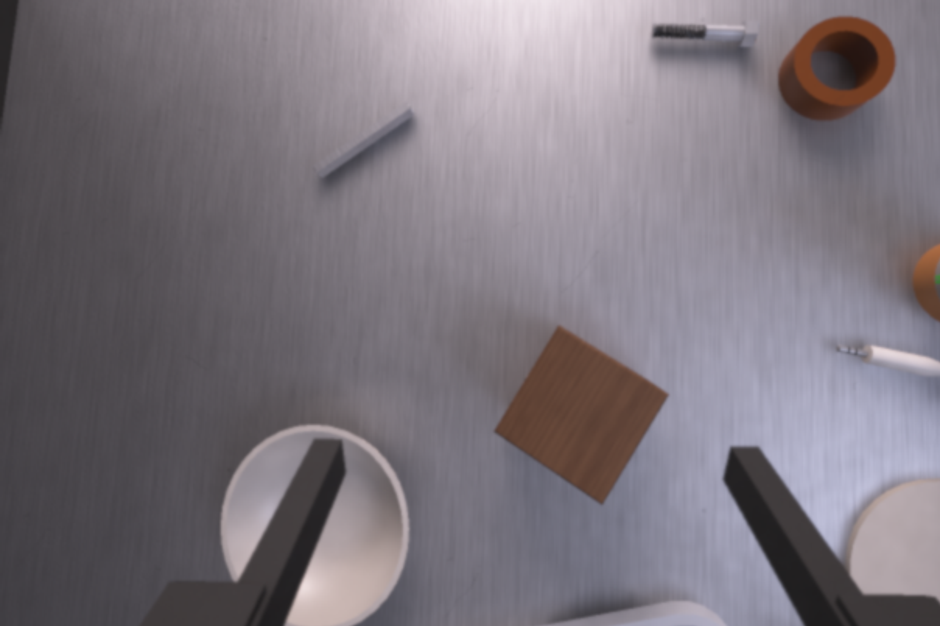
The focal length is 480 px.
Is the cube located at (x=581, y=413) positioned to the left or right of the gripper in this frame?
Right
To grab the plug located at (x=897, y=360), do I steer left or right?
Right
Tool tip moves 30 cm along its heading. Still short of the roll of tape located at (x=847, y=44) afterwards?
Nope
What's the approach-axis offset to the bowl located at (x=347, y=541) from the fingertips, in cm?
About 9.5 cm
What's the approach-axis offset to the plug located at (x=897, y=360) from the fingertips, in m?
About 0.107 m
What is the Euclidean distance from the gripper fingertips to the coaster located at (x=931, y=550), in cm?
About 24.1 cm
